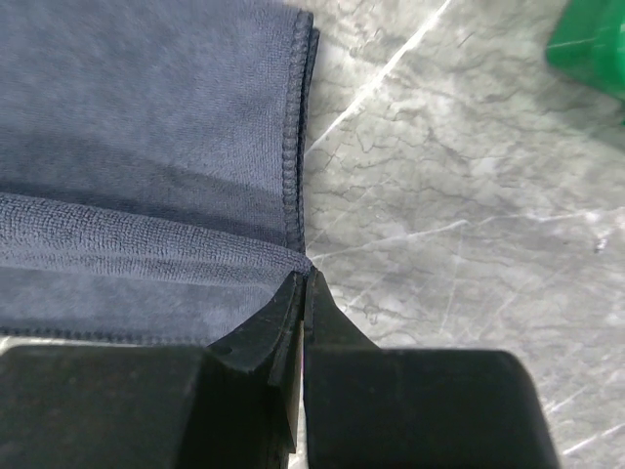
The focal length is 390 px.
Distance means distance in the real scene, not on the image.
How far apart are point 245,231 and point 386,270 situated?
0.078 metres

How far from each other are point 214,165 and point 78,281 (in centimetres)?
9.2

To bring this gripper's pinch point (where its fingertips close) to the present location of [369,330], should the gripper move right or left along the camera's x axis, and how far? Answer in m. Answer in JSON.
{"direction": "right", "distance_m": 0.033}

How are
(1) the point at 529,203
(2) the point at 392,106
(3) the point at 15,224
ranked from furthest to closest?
(1) the point at 529,203 > (2) the point at 392,106 > (3) the point at 15,224

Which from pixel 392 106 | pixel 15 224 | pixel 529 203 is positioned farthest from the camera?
pixel 529 203

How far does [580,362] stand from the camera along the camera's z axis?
0.240 m

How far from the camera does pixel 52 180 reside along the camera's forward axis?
0.164 meters

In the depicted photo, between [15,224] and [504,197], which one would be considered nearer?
[15,224]

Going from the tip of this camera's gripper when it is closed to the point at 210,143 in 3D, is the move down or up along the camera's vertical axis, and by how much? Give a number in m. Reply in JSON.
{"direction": "up", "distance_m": 0.057}

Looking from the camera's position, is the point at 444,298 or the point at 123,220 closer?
the point at 123,220

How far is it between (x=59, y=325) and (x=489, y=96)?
0.243 meters

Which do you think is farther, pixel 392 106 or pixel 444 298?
pixel 444 298

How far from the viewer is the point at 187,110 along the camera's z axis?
162 mm

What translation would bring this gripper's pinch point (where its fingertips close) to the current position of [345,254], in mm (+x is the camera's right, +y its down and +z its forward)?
(18, -7, 51)

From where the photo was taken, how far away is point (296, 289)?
0.395 ft

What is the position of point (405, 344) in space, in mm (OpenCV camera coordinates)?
(50, 65, 223)

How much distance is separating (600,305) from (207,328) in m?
0.228

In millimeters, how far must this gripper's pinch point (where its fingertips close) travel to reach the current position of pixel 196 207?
63

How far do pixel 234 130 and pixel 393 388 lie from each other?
15.2 cm

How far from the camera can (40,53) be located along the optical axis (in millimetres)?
151

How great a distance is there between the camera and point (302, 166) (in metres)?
0.179

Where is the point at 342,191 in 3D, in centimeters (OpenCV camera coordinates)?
(1.1, -2.0, 18.9)

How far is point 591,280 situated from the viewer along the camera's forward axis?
0.220m

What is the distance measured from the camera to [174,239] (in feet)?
0.486

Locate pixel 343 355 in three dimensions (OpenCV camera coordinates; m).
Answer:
(0.002, 0.011, 0.034)

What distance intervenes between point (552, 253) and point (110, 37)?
0.782 ft

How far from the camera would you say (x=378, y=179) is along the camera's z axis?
0.619 ft
